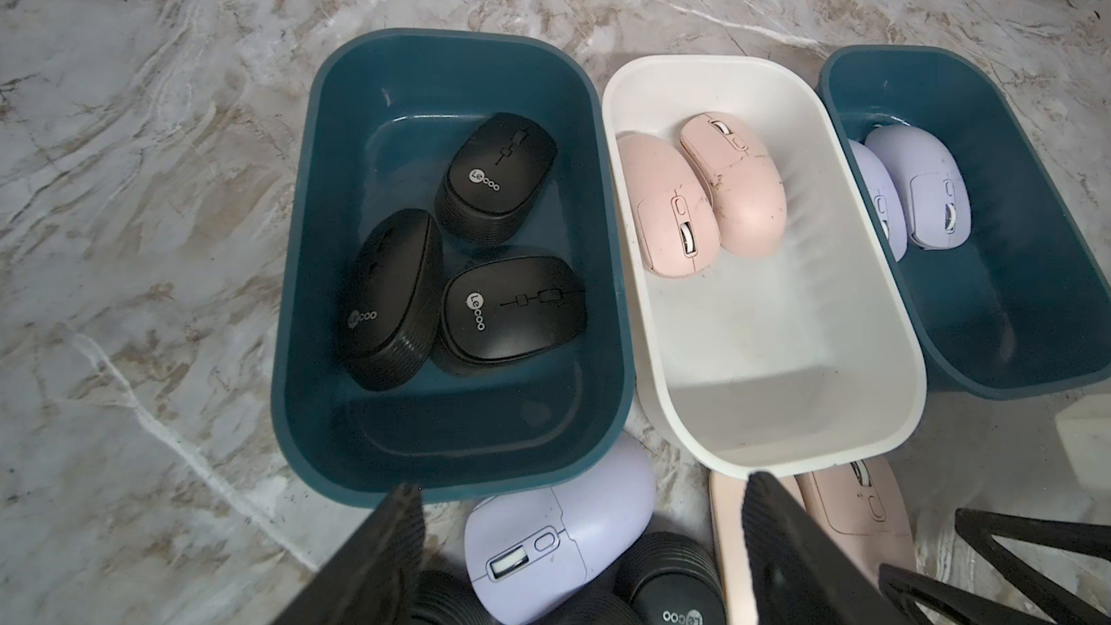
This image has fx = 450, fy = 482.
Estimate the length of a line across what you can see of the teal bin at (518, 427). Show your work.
Real size ~ 24.1 cm
Edge pixels: (428, 31), (460, 499)
Size in pixels = sqrt((460 - 428)**2 + (499 - 31)**2) = 469 px
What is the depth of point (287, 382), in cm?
19.8
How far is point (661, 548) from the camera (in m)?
0.242
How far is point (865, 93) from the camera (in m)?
0.381
